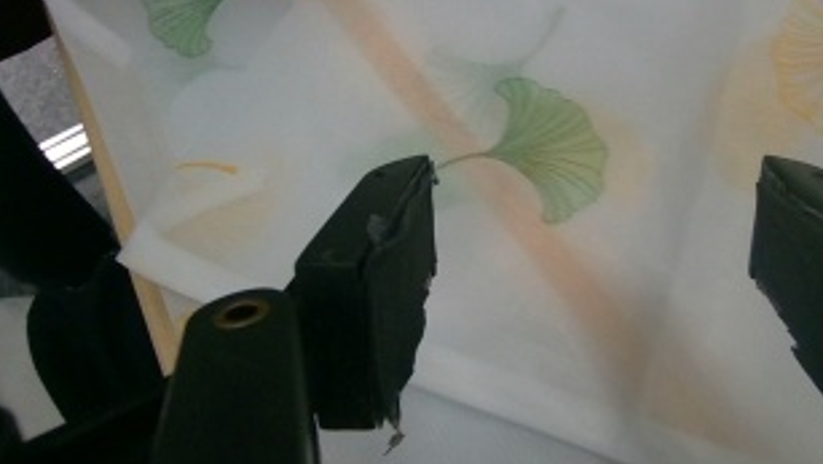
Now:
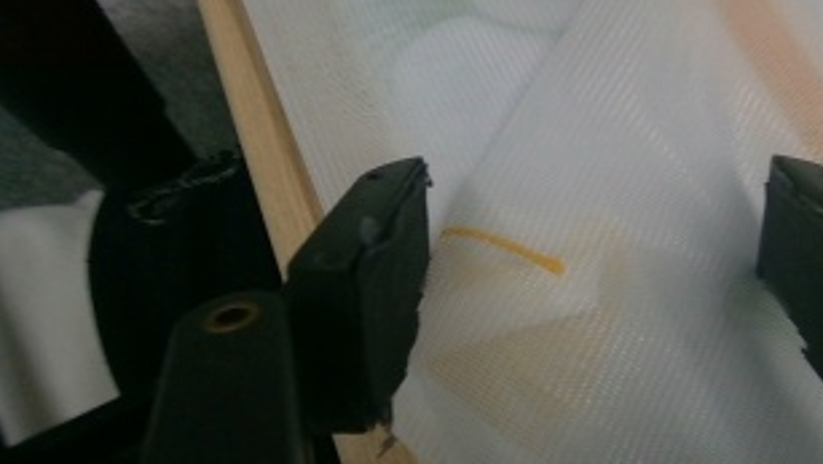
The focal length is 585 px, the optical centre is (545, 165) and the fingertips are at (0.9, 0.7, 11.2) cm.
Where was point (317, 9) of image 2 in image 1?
[129, 84]
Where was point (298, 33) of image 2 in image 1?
[117, 99]
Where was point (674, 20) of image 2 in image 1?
[320, 41]
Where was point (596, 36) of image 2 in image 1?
[278, 59]
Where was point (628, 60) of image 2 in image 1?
[294, 67]
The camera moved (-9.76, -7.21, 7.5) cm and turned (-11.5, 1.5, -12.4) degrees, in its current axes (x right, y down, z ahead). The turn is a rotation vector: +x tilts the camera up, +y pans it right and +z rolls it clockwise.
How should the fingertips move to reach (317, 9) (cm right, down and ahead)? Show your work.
In image 1: (129, 84)
Lens distortion: small
Corrected for the turn = (129, 84) rotated by (11.5, -1.5, 12.4) degrees = (119, -142)
Shift in x = 119 − 317 = -198 px
Pixels from centre = 119 − 545 = -426 px
Depth = (focal length × move right − pixels from centre × move ahead) / shift = (585 × (-9.76) − (-426) × 7.5) / (-198) = (-5709.6 − (-3195)) / (-198) = -2514.6 / (-198) = 12.7 cm
Right of the camera = (x − centre x) × depth / focal length = (317 − 545) × 12.7 / 585 = -4.9 cm
Down from the camera = (y − centre y) × depth / focal length = (9 − 165) × 12.7 / 585 = -3.4 cm
Offset = (right, down, depth) − fingertips = (-4.9, -3.4, 12.7) − (0.9, 0.7, 11.2) = (-5.8, -4.1, 1.5) cm
Between the fingers? no
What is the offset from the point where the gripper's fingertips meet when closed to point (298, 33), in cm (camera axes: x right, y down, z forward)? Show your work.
In image 1: (117, 99)
Lens distortion: small
Corrected for the turn = (117, 99) rotated by (11.5, -1.5, 12.4) degrees = (105, -128)
Shift in x = 105 − 298 = -193 px
Pixels from centre = 105 − 545 = -440 px
Depth = (focal length × move right − pixels from centre × move ahead) / shift = (585 × (-9.76) − (-440) × 7.5) / (-193) = (-5709.6 − (-3300)) / (-193) = -2409.6 / (-193) = 12.5 cm
Right of the camera = (x − centre x) × depth / focal length = (298 − 545) × 12.5 / 585 = -5.3 cm
Down from the camera = (y − centre y) × depth / focal length = (33 − 165) × 12.5 / 585 = -2.8 cm
Offset = (right, down, depth) − fingertips = (-5.3, -2.8, 12.5) − (0.9, 0.7, 11.2) = (-6.2, -3.5, 1.3) cm
Between the fingers? no
